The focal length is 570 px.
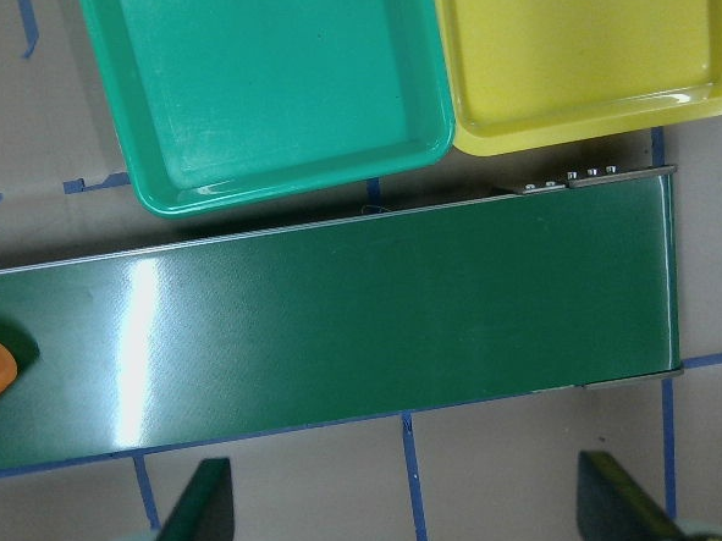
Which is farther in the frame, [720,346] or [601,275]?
[720,346]

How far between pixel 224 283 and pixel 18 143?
0.211 metres

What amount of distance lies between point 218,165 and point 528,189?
24.1 centimetres

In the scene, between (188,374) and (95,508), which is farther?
(95,508)

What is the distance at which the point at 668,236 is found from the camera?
0.410 m

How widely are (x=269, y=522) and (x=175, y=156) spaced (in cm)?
33.9

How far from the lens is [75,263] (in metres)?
0.403

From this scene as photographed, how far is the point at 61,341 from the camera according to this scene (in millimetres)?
415

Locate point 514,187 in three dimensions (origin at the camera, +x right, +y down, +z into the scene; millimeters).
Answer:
(121, -66, 448)

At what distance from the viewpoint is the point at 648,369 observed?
16.88 inches

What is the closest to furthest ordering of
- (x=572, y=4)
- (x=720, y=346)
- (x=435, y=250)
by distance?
(x=435, y=250)
(x=572, y=4)
(x=720, y=346)

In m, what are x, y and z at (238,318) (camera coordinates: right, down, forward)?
(-0.089, 0.035, 0.415)

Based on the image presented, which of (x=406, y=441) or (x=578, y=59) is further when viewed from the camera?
(x=406, y=441)

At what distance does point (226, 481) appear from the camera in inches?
5.55

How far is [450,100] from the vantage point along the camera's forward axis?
420mm

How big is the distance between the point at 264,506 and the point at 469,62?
425mm

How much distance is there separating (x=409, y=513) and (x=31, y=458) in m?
0.323

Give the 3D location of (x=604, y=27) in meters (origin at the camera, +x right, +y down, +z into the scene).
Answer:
(0.189, -0.190, 0.440)

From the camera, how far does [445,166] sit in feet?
1.520

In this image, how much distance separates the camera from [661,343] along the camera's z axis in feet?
1.397

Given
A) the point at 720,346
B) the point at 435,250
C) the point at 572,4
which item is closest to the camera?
the point at 435,250

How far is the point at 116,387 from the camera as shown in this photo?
1.390 ft

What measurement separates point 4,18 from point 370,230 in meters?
0.327
